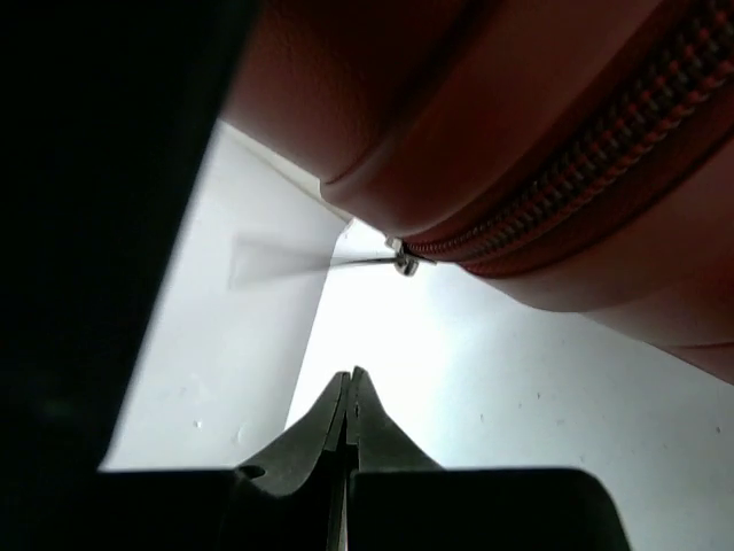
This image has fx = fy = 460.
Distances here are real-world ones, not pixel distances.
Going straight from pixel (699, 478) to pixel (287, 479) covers 5.7 inches.
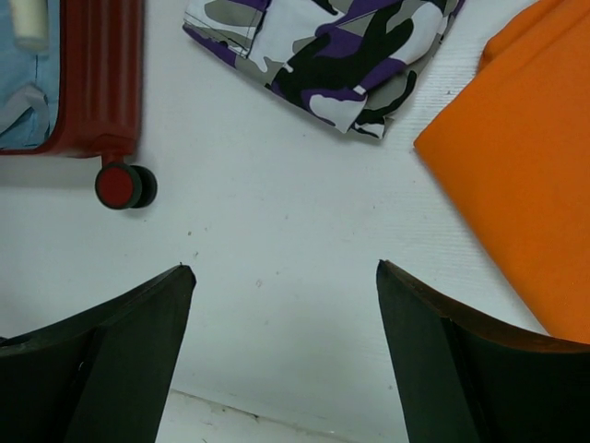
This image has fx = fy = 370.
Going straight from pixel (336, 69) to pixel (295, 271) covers 8.3 inches.
